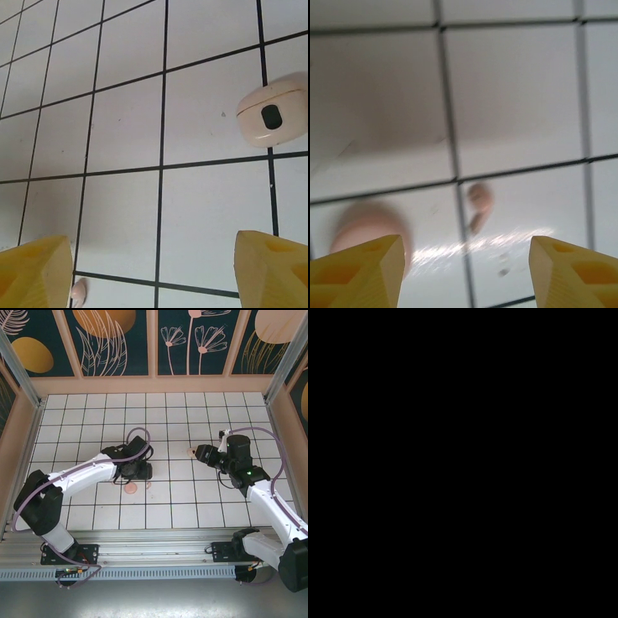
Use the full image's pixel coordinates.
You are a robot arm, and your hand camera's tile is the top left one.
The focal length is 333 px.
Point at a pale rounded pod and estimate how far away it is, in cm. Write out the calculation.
Position in the image: (274, 115)
Opposite edges: (264, 86), (286, 141)
Size in the image = √((286 − 264)² + (141 − 86)²) = 59 px
Real size ≈ 4.4 cm
Depth = focal length × real size / size in the image = 333 × 4.4 / 59 = 24.8 cm
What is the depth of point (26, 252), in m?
0.079
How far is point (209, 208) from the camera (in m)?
0.271
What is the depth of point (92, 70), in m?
0.412
